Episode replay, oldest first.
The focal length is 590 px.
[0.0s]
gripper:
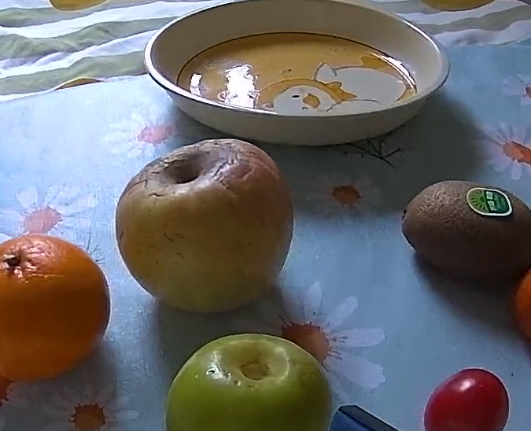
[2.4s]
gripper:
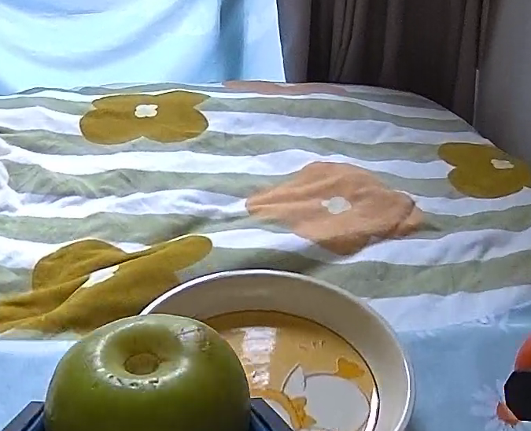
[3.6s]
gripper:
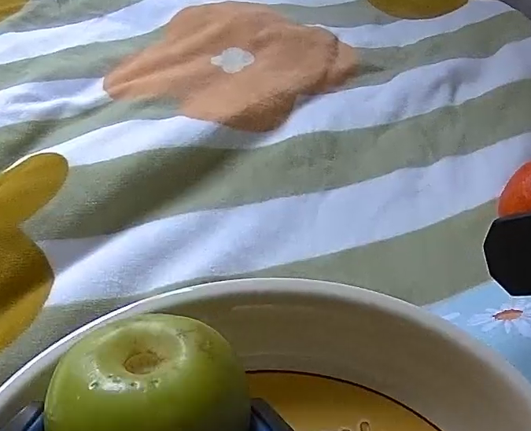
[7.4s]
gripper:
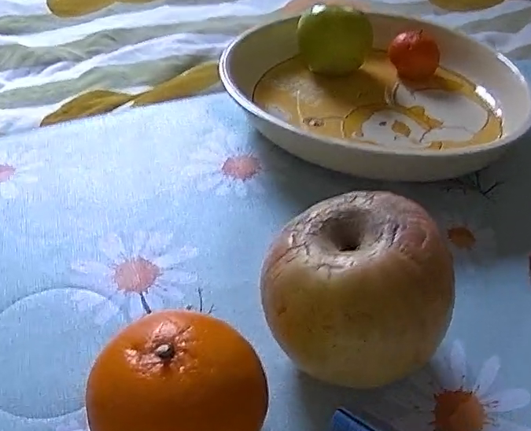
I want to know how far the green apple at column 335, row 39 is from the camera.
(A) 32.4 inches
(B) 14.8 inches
B
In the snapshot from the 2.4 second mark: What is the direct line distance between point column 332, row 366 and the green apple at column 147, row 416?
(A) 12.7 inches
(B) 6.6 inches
A
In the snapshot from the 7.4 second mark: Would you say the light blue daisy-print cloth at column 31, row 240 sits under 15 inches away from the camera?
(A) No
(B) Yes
B
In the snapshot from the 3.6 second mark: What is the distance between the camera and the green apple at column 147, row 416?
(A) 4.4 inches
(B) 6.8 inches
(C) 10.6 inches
A
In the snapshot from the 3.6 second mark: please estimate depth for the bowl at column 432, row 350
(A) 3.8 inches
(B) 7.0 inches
B
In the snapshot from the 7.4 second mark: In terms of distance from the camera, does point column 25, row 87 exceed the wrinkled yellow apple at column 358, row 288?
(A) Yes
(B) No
A
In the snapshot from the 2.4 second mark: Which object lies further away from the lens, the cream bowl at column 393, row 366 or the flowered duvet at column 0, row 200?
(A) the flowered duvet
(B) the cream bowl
A
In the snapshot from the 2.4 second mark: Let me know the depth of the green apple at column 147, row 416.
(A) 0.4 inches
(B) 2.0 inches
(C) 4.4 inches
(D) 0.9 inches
C
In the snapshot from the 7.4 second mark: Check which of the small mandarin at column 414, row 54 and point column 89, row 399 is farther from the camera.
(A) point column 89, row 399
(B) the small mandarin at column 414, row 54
B
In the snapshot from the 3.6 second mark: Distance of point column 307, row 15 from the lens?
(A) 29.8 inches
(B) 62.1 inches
A
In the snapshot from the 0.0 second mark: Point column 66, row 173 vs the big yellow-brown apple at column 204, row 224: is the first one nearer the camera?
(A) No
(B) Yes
A
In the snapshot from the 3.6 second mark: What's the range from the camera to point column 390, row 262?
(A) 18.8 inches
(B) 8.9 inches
A
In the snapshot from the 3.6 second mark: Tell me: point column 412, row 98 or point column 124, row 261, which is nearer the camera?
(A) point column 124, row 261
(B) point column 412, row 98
A
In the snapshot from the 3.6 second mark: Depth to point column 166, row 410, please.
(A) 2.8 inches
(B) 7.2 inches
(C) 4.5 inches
C
